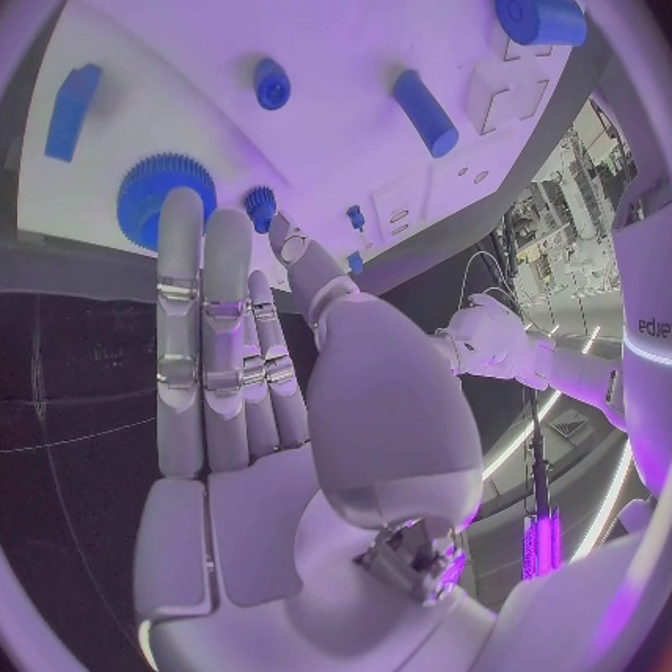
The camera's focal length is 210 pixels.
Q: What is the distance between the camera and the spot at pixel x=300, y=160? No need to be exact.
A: 11 centimetres
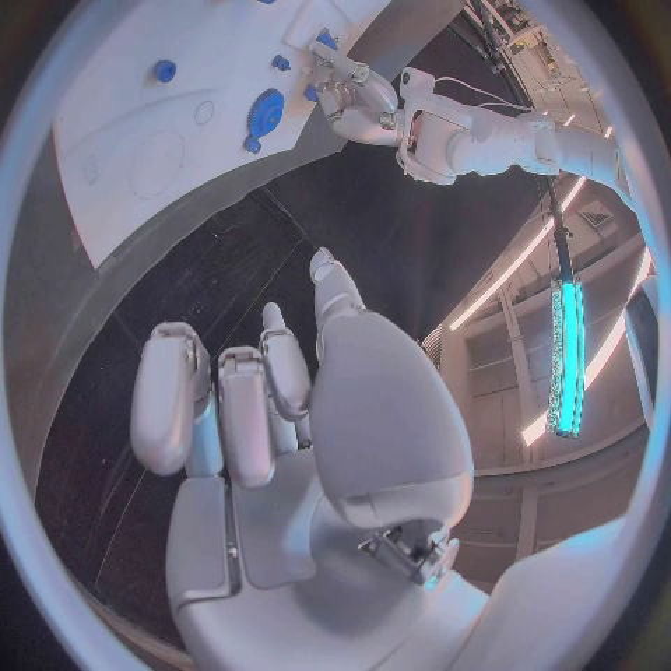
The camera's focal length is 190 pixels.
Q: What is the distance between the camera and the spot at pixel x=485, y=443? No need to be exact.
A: 169 centimetres
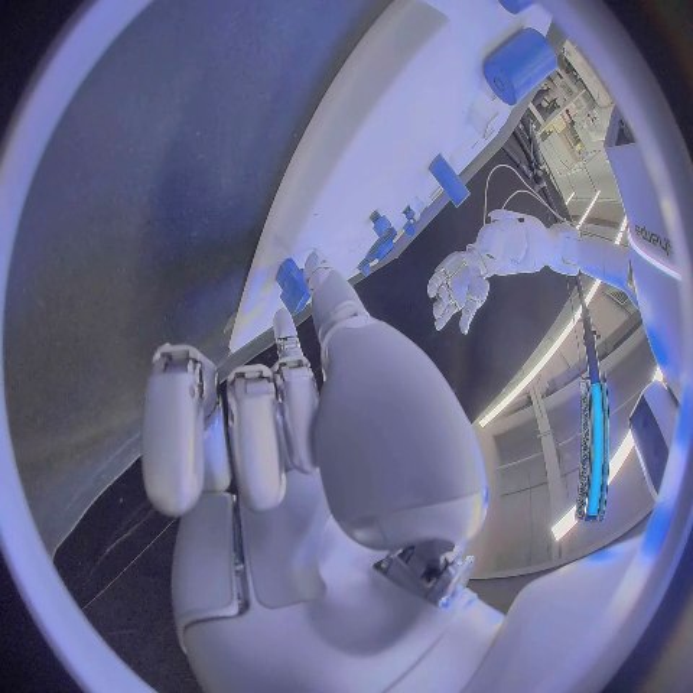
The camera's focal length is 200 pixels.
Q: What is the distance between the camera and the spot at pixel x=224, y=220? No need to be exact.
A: 7 centimetres
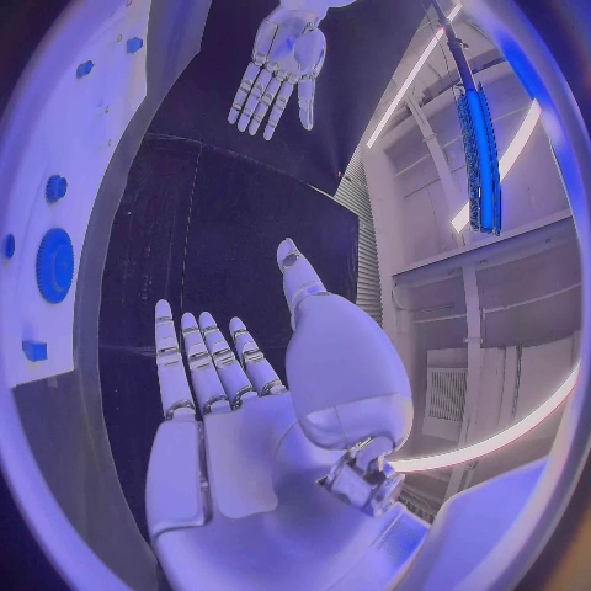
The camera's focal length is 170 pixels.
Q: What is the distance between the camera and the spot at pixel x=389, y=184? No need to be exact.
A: 185 centimetres
